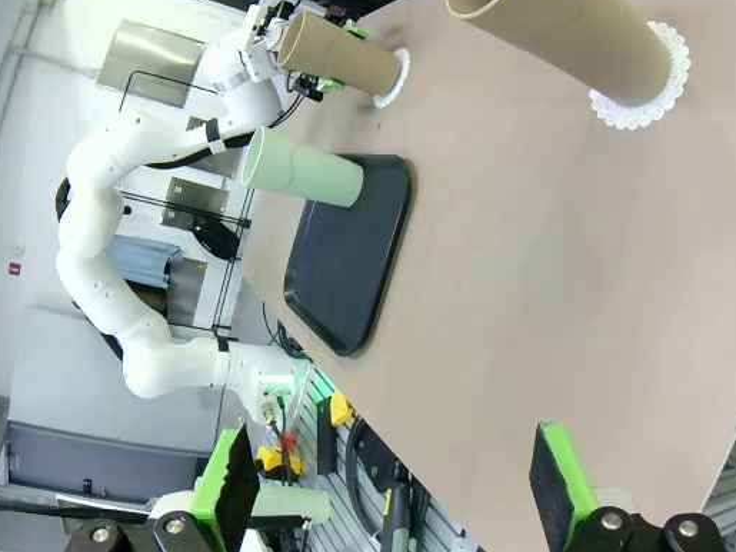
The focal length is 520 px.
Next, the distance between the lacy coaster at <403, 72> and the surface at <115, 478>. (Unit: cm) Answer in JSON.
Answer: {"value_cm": 502.0}
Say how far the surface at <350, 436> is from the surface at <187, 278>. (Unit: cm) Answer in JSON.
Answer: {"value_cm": 387.5}
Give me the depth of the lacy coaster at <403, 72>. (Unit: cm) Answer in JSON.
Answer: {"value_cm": 69.8}
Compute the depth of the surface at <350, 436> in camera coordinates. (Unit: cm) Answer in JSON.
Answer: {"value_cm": 87.9}
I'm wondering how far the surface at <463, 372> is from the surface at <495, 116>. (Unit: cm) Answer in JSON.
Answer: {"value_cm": 25.7}
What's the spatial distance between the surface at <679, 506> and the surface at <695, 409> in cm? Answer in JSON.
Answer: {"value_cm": 6.1}
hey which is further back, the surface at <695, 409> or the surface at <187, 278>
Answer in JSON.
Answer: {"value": "surface at <187, 278>"}
